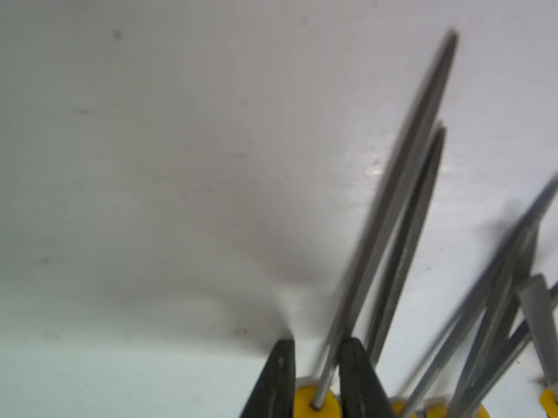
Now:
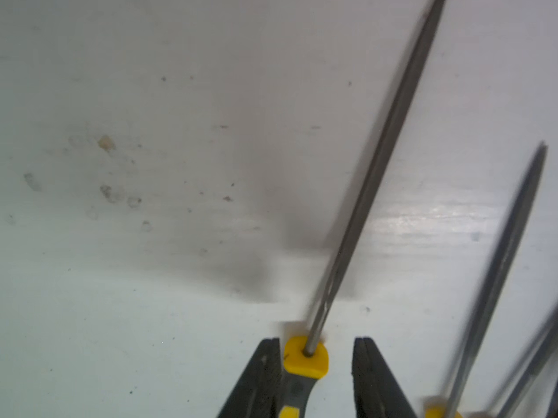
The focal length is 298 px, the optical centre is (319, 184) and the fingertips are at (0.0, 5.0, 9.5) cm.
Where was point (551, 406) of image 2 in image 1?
[459, 384]
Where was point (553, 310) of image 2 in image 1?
[461, 303]
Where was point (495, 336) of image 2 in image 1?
[398, 336]
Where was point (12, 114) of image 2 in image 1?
out of view
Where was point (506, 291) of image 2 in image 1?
[405, 296]
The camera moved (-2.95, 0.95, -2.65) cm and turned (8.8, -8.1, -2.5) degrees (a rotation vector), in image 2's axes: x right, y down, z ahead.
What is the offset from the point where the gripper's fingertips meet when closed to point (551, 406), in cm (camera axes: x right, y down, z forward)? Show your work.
In image 1: (459, 384)
Lens distortion: small
Without the rotation = (459, 384) rotated by (-8.8, 8.1, 2.5) degrees = (527, 490)
Shift in y = 490 − 406 = 84 px
Pixels from centre = 490 − 184 = 306 px
Depth = (focal length × move down − pixels from centre × move ahead) ÷ shift = (298 × 0.95 − 306 × (-2.65)) ÷ 84 = (283.1 − (-810.9)) ÷ 84 = 1094 ÷ 84 = 13.0 cm
Right of the camera ≈ 10.2 cm
Down from the camera ≈ 9.2 cm
From the fingertips = (right, down, depth) − fingertips = (10.2, 9.2, 13.0) − (0.0, 5.0, 9.5) = (10.2, 4.2, 3.5) cm
Would the fingertips close on that exact spot? no
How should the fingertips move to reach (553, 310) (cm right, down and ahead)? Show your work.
In image 1: (461, 303)
Lens distortion: small
Without the rotation = (461, 303) rotated by (-8.8, 8.1, 2.5) degrees = (525, 382)
Shift in y = 382 − 310 = 72 px
Pixels from centre = 382 − 184 = 198 px
Depth = (focal length × move down − pixels from centre × move ahead) ÷ shift = (298 × 0.95 − 198 × (-2.65)) ÷ 72 = (283.1 − (-524.7)) ÷ 72 = 807.8 ÷ 72 = 11.2 cm
Right of the camera ≈ 8.9 cm
Down from the camera ≈ 4.5 cm
From the fingertips = (right, down, depth) − fingertips = (8.9, 4.5, 11.2) − (0.0, 5.0, 9.5) = (8.9, -0.5, 1.7) cm
Would the fingertips close on that exact spot? no
